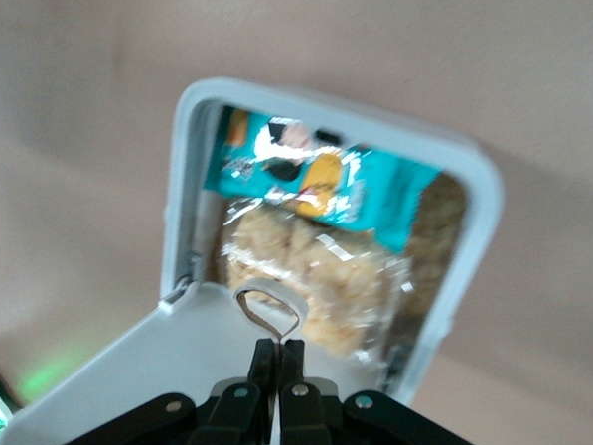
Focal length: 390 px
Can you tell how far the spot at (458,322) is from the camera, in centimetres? 28.8 cm
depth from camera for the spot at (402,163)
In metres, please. 0.170 m
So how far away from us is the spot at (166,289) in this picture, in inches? 8.9 in
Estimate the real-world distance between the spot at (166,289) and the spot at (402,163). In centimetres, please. 15.1 cm
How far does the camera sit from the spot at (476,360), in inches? 11.5 in
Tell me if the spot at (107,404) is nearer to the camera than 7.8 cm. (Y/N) N
